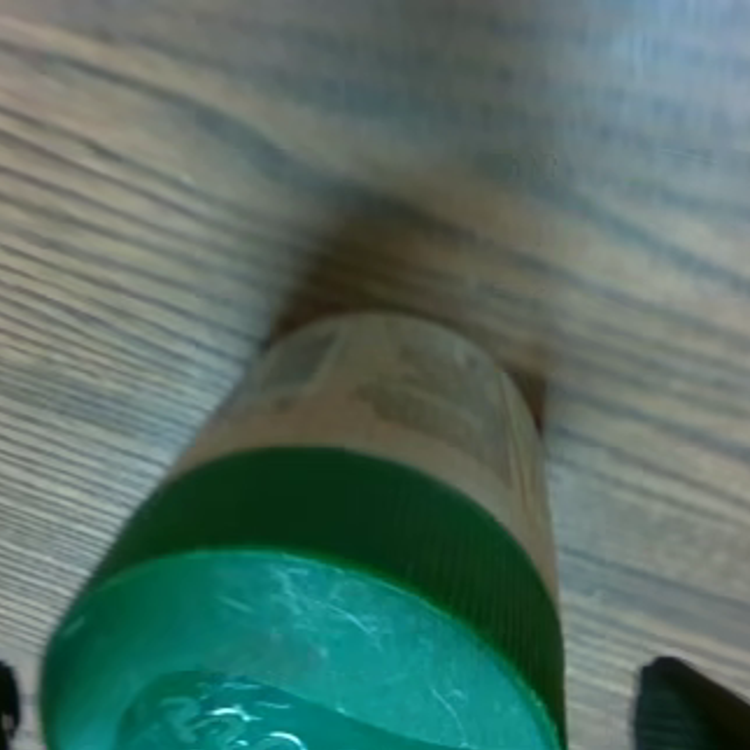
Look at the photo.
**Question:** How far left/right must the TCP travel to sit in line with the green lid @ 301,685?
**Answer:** Looks like 0.4 centimeters to the left.

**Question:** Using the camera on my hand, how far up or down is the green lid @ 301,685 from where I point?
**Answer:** 1.2 centimeters up relative to the gripper axis.

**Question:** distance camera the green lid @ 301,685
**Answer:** Depth: 8.0 centimeters.

